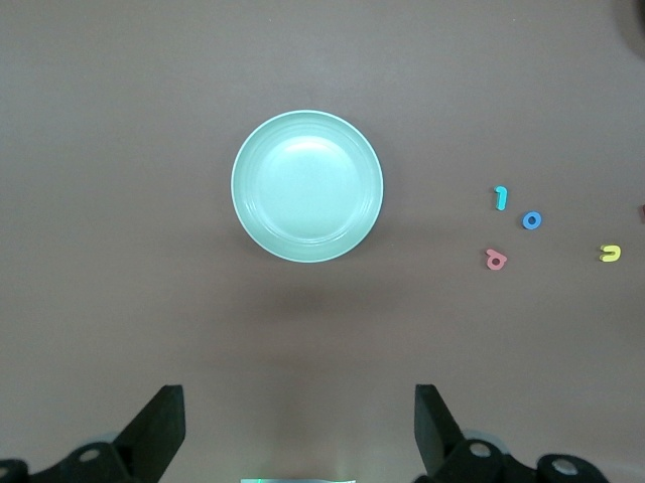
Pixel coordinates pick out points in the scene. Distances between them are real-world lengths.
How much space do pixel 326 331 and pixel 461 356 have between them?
210 mm

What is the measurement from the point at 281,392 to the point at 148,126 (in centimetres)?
43.3

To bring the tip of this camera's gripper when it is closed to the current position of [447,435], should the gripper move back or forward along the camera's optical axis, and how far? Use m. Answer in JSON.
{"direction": "back", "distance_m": 0.050}

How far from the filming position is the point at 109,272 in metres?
0.562

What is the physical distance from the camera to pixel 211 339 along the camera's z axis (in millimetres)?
587

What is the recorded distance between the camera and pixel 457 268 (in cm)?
55.9

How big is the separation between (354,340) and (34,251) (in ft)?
1.576

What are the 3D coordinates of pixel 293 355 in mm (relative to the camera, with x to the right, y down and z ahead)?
(-48, 167, 593)

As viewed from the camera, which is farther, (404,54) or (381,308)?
(381,308)

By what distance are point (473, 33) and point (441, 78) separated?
0.064m

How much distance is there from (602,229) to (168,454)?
2.008 feet

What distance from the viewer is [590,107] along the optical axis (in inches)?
19.85

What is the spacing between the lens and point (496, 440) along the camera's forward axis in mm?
628

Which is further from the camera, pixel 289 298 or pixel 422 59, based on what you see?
pixel 289 298

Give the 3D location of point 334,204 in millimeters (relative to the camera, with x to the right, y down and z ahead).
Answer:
(11, -56, 532)

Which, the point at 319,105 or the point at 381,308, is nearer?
the point at 319,105

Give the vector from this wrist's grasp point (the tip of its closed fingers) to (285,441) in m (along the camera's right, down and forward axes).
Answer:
(-0.055, 0.256, 0.468)

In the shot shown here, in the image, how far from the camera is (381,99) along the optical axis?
504mm

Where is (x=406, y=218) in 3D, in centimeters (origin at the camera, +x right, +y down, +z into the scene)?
(11.2, -3.7, 54.1)

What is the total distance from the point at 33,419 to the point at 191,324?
0.317 metres

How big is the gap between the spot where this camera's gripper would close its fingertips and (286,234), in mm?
385

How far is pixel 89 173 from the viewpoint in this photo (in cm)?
52.8

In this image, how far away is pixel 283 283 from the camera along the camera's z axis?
56.5 centimetres

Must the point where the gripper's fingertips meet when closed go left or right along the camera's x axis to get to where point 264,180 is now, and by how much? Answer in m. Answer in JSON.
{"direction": "left", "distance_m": 0.072}

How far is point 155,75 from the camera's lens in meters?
0.497
